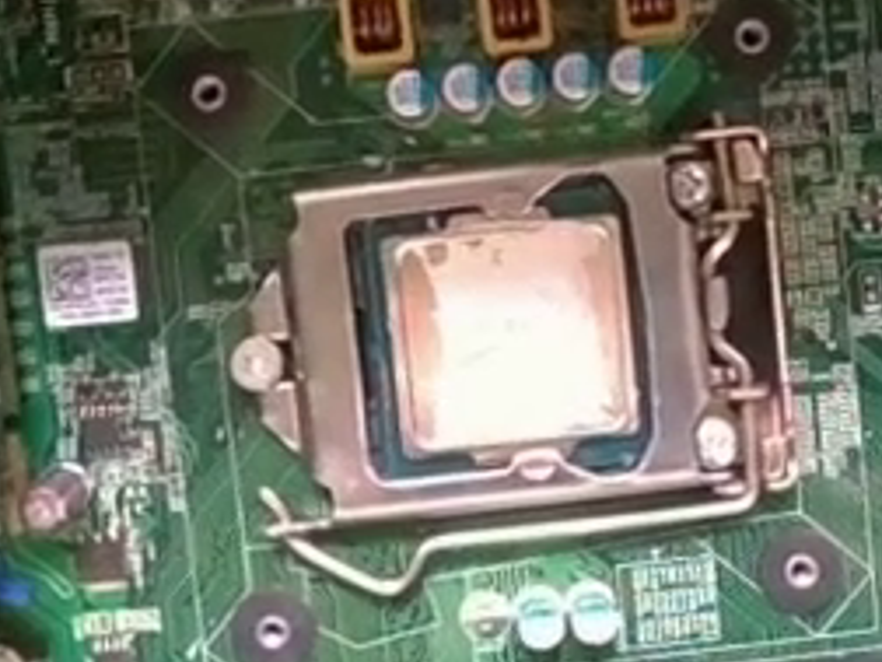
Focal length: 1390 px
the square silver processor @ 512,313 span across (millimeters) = 32
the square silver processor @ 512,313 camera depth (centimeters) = 18.8
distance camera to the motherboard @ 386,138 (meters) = 0.190
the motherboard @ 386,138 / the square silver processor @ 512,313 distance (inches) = 1.2
